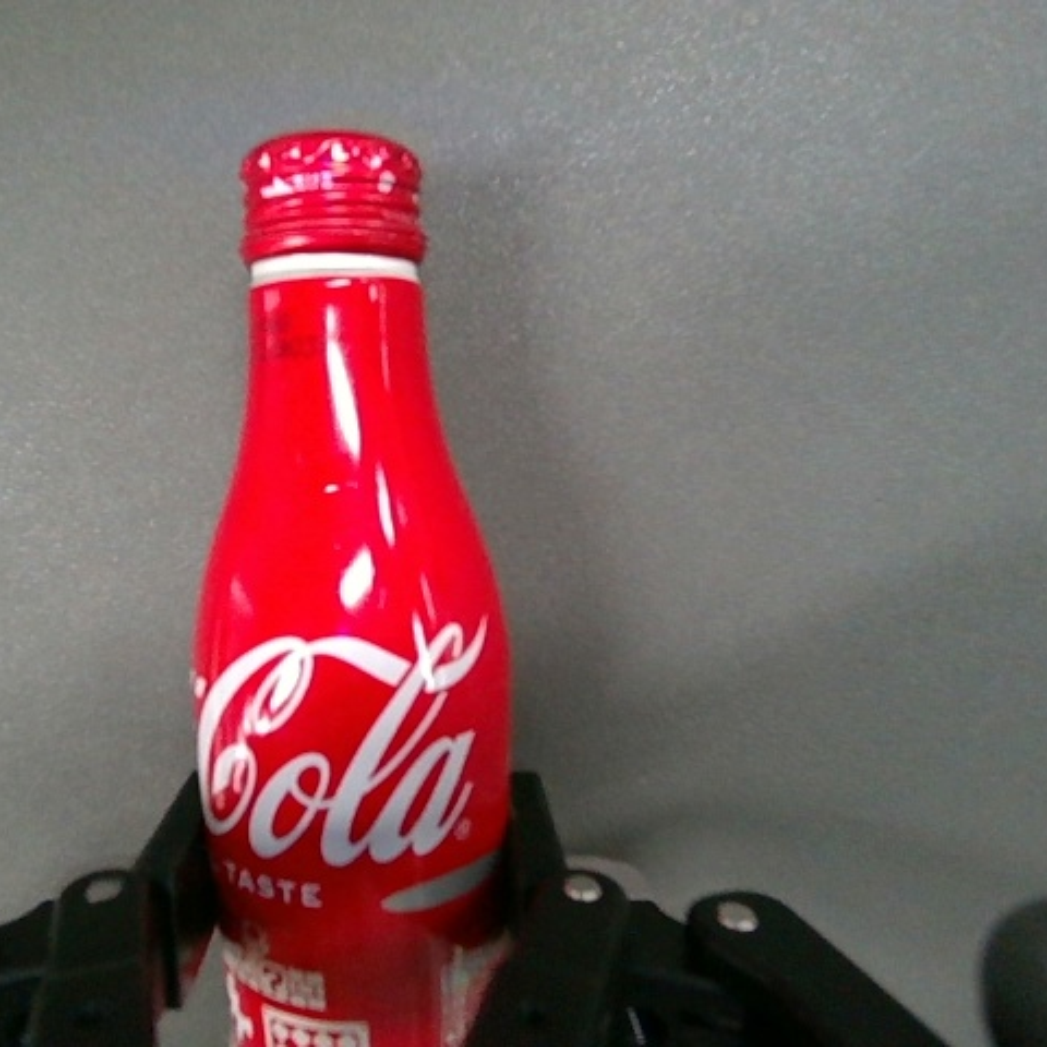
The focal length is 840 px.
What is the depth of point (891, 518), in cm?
15.4
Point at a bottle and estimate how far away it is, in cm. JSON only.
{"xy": [350, 648], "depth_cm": 10.3}
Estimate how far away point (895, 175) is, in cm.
14.8
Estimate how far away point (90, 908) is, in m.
0.10
